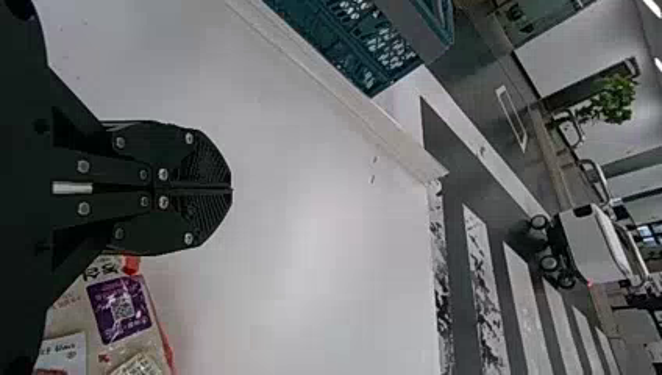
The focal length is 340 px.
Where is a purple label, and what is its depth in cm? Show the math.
Location: (117, 300)
Endpoints: (112, 281), (128, 335)
Size in the image = √((128 - 112)² + (335 - 281)²) = 56 px
Actual size ≈ 3.4 cm
Depth = focal length × actual size / size in the image = 340 × 3.4 / 56 = 20.6 cm
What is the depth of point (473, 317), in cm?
215.0
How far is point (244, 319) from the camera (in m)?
0.264
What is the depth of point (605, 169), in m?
11.298
